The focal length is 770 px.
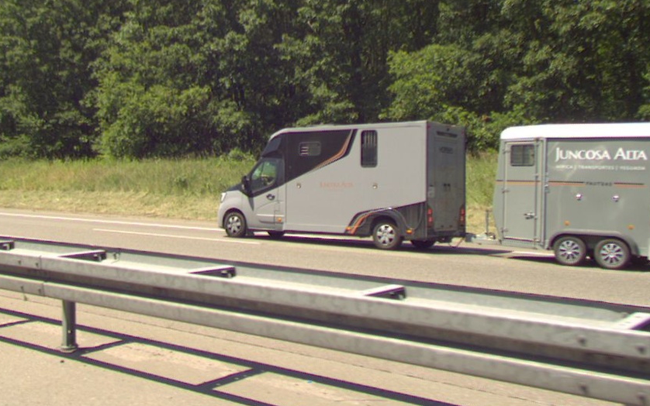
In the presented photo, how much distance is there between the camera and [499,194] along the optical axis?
16.2 meters

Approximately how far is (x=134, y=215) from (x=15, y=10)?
31.8m

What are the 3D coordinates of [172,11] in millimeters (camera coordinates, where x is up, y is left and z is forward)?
(12275, 9991, 49495)

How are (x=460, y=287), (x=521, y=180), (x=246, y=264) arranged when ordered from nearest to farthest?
(x=460, y=287), (x=246, y=264), (x=521, y=180)

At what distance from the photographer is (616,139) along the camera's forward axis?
1535 cm

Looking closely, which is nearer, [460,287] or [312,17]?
[460,287]

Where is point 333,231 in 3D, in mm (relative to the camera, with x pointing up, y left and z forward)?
(-623, -153, 18267)

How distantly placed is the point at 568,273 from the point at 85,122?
46.4m

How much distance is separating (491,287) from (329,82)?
110ft

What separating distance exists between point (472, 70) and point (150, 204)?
58.4 ft

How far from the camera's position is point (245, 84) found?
44.6 meters

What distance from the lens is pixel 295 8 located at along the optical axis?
44371mm

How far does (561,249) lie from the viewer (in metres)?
16.4

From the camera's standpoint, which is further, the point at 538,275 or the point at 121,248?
the point at 121,248

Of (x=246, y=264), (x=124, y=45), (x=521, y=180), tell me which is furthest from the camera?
(x=124, y=45)

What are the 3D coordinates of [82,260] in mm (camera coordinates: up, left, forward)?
(-983, 4188, 12999)

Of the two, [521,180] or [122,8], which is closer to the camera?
[521,180]

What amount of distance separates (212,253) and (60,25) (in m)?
48.5

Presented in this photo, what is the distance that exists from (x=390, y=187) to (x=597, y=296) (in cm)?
703

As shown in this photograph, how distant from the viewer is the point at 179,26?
52.5 m

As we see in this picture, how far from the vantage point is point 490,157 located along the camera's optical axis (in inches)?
641

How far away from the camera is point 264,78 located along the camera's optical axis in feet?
148

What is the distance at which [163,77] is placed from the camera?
5595cm
